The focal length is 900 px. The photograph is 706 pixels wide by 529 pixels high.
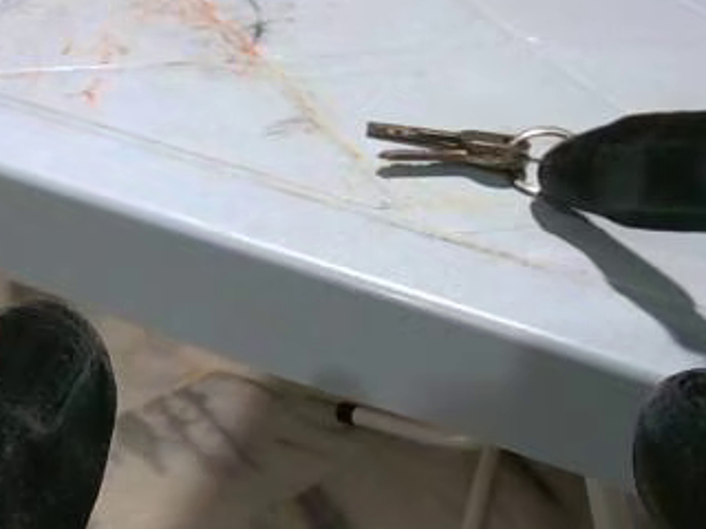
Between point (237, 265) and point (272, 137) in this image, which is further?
point (272, 137)

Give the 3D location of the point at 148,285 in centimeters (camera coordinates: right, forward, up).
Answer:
(-5.8, 24.9, -0.6)

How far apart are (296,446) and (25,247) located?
0.836 meters

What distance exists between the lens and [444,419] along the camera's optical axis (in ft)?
0.786

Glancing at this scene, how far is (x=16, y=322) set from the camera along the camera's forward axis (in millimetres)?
89

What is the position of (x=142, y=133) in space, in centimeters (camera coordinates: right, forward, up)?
(-6.3, 26.5, 3.9)

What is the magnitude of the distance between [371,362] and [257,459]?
0.833m

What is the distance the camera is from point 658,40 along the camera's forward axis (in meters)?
0.397

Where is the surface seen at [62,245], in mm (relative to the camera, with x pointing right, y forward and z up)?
(-83, 252, 5)

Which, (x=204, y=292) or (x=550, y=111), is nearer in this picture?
(x=204, y=292)

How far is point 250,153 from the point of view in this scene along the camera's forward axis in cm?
26.5

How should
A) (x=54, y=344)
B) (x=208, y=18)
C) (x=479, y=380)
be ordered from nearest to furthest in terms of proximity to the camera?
(x=54, y=344), (x=479, y=380), (x=208, y=18)

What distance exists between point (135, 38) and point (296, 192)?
10.3 centimetres

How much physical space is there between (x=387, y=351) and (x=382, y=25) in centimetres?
16.7

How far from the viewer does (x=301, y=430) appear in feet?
3.551

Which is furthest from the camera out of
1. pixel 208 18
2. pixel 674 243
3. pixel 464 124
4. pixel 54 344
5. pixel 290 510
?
pixel 290 510

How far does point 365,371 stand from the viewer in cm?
24.0

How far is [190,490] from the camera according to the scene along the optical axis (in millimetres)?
987

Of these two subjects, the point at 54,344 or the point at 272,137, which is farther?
the point at 272,137

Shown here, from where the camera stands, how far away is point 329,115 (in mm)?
290

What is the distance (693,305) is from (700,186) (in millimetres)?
39

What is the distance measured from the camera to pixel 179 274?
0.244 metres

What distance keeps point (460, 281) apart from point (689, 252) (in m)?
0.073
